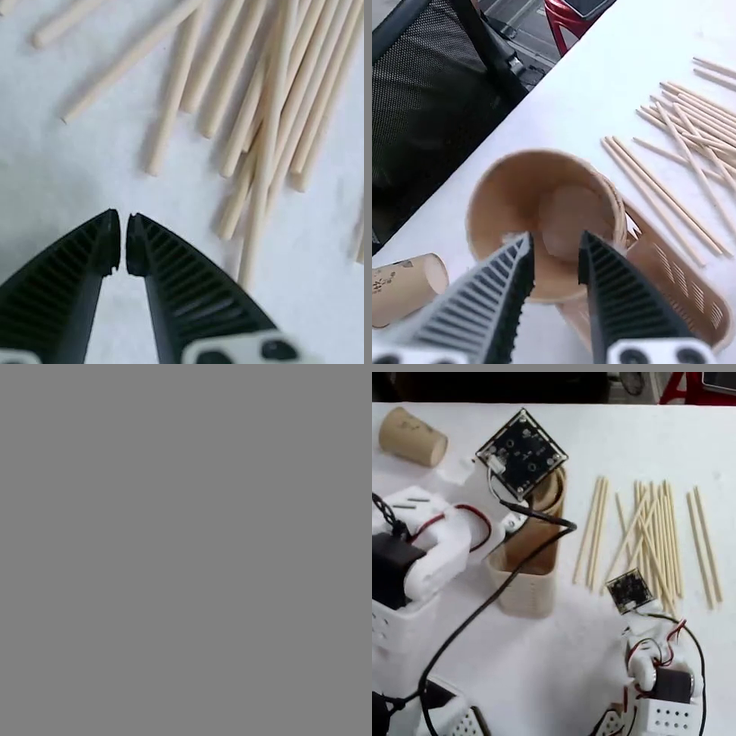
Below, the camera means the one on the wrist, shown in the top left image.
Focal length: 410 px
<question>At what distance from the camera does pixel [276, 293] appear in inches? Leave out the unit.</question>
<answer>7.2</answer>
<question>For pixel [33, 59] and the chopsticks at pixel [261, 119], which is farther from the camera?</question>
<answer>chopsticks at pixel [261, 119]</answer>
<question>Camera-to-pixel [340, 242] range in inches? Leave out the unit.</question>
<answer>7.8</answer>
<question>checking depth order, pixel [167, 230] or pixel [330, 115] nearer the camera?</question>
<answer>pixel [167, 230]</answer>
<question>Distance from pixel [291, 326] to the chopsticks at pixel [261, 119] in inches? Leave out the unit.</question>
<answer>3.6</answer>
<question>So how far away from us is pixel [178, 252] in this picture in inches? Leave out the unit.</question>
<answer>4.5</answer>
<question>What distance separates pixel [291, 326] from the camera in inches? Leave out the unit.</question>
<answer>7.4</answer>
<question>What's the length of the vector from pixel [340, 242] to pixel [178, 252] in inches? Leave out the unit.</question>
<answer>4.4</answer>
